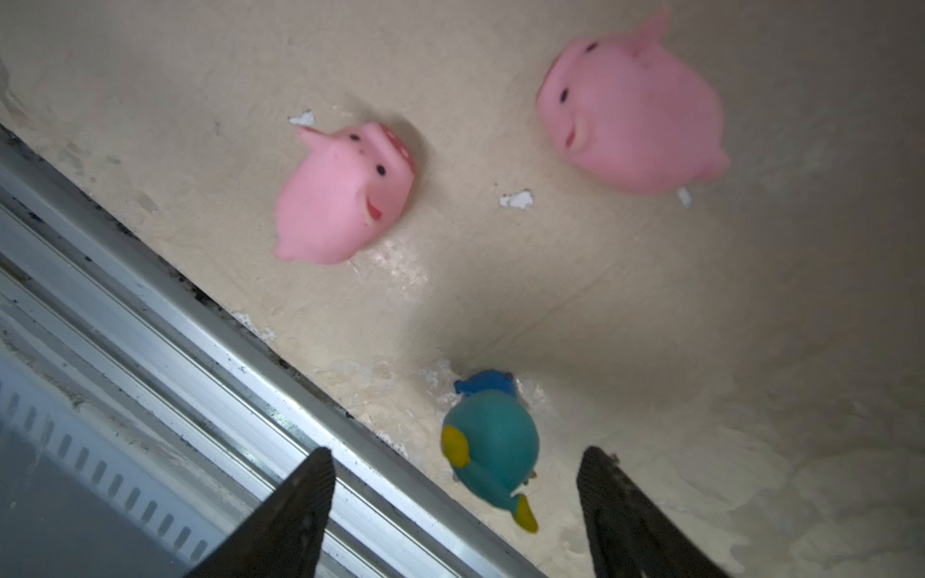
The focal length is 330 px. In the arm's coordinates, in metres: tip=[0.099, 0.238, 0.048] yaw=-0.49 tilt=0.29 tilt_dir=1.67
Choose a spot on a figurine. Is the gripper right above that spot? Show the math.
Figurine: at (489, 440)
Spot straight below the gripper: (453, 470)
Gap right in the picture ≈ 0.010 m
Gap up in the picture ≈ 0.012 m
Picture right, in the arm's axes = (cos(yaw), sin(yaw)) = (cos(-0.49), sin(-0.49)) = (0.882, -0.471)
Picture up, in the arm's axes = (-sin(yaw), cos(yaw)) = (0.471, 0.882)
Move = gap right * picture right + gap up * picture up = 0.010 * (0.882, -0.471) + 0.012 * (0.471, 0.882) = (0.014, 0.006) m
Goal = tip + move = (0.099, 0.238) + (0.014, 0.006) = (0.113, 0.244) m
Distance to move = sqrt(0.014^2 + 0.006^2) = 0.015 m
Lined up (within 0.02 m)? 0.015 < 0.02, so yes
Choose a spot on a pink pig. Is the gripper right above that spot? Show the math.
Pink pig: at (631, 113)
Spot straight below the gripper: (453, 470)
Gap right in the picture ≈ 0.042 m
Gap up in the picture ≈ 0.089 m
Picture right, in the arm's axes = (cos(yaw), sin(yaw)) = (cos(-0.49), sin(-0.49)) = (0.882, -0.471)
Picture up, in the arm's axes = (-sin(yaw), cos(yaw)) = (0.471, 0.882)
Move = gap right * picture right + gap up * picture up = 0.042 * (0.882, -0.471) + 0.089 * (0.471, 0.882) = (0.079, 0.059) m
Goal = tip + move = (0.099, 0.238) + (0.079, 0.059) = (0.178, 0.297) m
Distance to move = sqrt(0.079^2 + 0.059^2) = 0.099 m
Lined up (within 0.02 m)? 0.099 >= 0.02, so no
